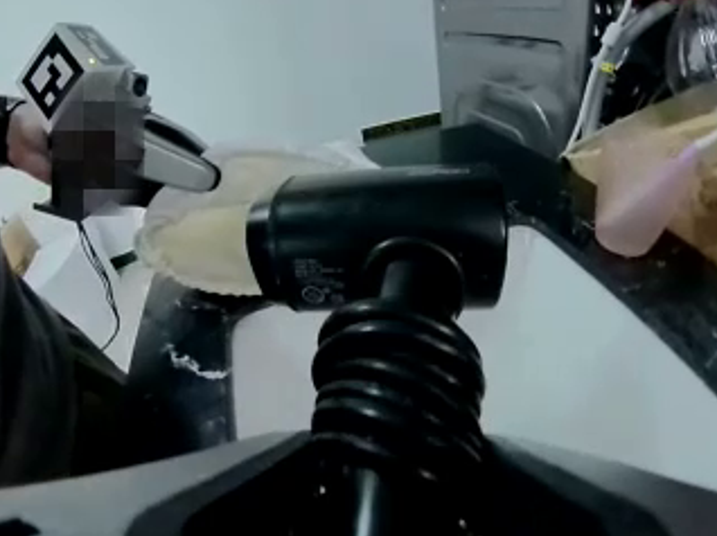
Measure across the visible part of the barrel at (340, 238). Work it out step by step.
Real span ~ 11.0 cm
Edge pixels: (246, 240), (506, 236)
Span in the image = sqrt((506 - 246)**2 + (240 - 236)**2) = 260 px
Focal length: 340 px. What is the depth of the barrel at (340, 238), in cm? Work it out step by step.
Depth = focal length * real span / span in the image = 340 * 11.0 / 260 = 14.4 cm
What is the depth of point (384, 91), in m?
1.952
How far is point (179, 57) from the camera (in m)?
1.417
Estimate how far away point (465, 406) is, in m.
0.104
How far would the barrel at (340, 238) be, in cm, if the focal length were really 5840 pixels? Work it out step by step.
Depth = focal length * real span / span in the image = 5840 * 11.0 / 260 = 247.1 cm
